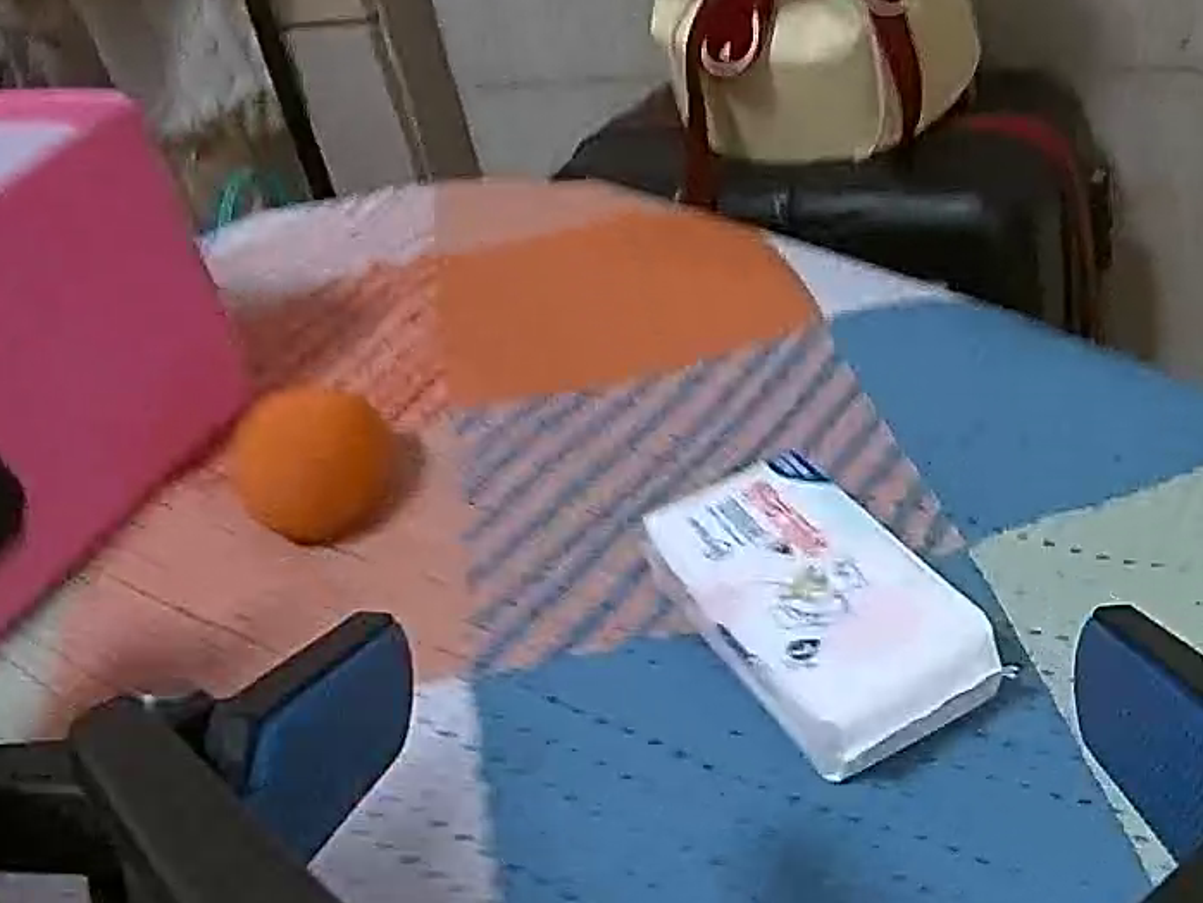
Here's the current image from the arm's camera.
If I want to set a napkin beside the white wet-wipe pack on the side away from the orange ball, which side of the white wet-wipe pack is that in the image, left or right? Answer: right
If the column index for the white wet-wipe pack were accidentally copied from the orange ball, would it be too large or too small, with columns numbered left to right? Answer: too small
